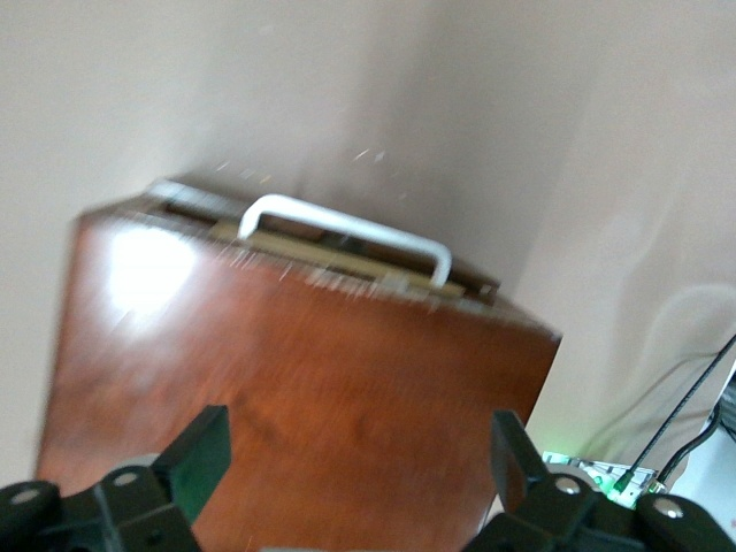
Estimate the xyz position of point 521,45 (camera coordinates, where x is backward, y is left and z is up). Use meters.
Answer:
(-0.480, -0.163, 0.256)

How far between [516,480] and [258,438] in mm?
240

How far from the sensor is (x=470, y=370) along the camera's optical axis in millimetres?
337

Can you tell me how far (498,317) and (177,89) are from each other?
14.57 inches

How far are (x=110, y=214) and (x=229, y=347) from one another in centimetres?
11.0

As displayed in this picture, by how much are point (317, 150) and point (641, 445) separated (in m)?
0.642

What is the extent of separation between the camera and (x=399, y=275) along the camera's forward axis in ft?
1.131

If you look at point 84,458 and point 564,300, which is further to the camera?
point 564,300

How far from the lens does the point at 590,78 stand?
1.654ft

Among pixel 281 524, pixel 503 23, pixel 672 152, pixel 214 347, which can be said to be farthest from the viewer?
pixel 672 152

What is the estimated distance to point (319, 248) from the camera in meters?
0.339

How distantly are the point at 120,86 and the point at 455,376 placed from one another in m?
0.408

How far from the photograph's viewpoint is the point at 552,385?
0.615 m

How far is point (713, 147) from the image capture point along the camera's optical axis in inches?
21.94

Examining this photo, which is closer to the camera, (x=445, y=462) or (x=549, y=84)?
(x=445, y=462)

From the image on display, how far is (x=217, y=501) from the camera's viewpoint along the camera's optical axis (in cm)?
32.7

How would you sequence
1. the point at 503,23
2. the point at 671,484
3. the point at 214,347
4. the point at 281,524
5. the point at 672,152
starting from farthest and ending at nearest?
the point at 671,484 > the point at 672,152 > the point at 503,23 > the point at 281,524 > the point at 214,347

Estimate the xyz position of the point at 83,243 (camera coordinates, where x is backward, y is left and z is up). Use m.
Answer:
(-0.266, 0.173, 0.023)

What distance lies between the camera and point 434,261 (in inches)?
15.11

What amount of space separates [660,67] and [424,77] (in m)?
0.286

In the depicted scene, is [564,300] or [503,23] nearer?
[503,23]

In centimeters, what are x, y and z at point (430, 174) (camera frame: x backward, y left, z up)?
(-50.2, -6.6, 12.0)

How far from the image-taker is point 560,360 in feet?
1.986
